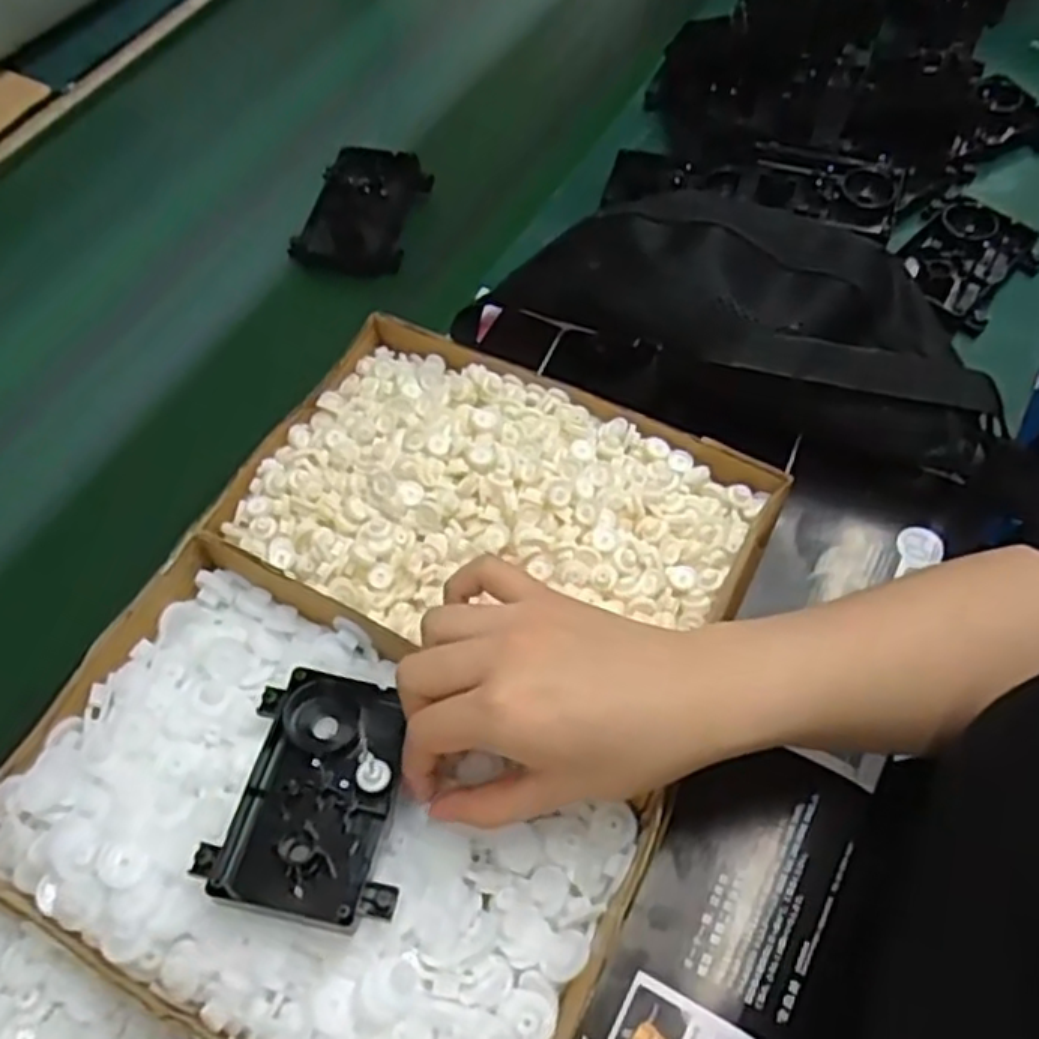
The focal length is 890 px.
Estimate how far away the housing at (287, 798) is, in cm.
38.2
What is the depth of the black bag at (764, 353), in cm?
52.8
